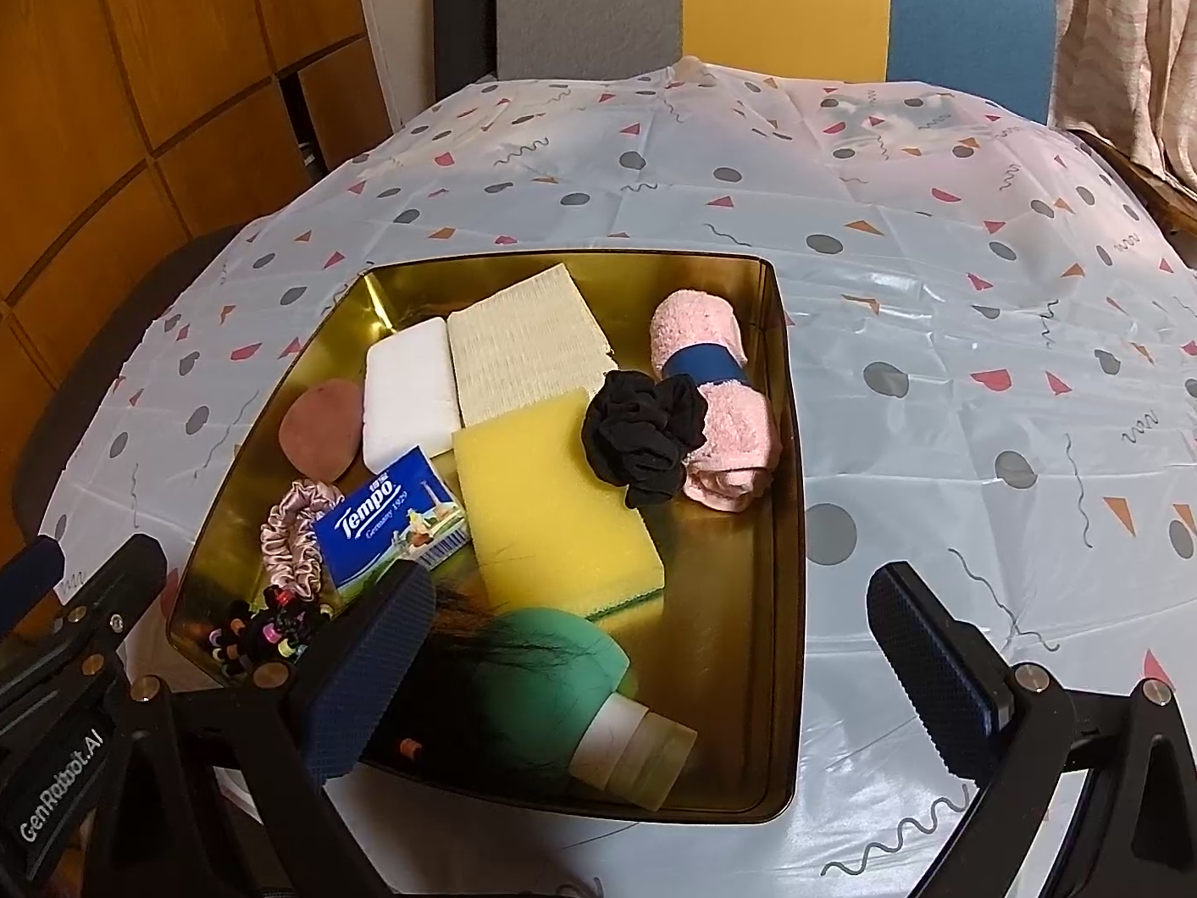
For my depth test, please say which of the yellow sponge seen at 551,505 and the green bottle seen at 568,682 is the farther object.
The yellow sponge.
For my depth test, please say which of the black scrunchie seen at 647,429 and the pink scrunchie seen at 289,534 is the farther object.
The pink scrunchie.
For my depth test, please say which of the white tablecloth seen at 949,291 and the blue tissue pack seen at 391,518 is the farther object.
The white tablecloth.
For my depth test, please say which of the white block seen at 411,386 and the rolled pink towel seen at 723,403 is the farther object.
The white block.
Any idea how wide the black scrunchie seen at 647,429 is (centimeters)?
About 4.6 cm.
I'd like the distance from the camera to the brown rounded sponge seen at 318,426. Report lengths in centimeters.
About 24.2 cm.
